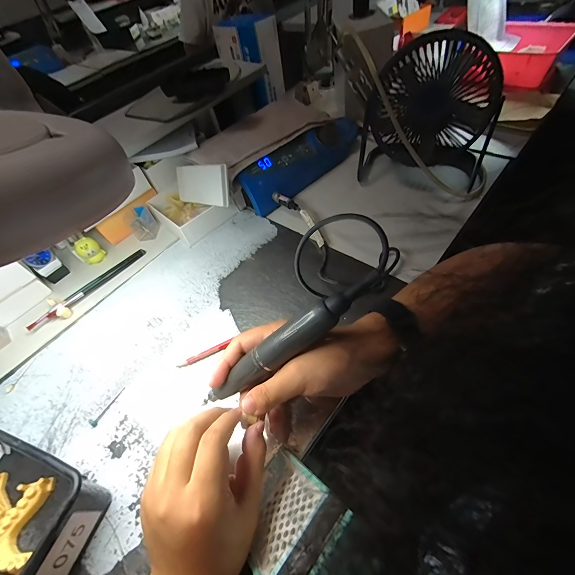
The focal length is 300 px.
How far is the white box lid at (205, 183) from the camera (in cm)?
48.1
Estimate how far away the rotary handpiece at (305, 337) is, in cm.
25.2
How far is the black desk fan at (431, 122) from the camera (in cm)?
44.9
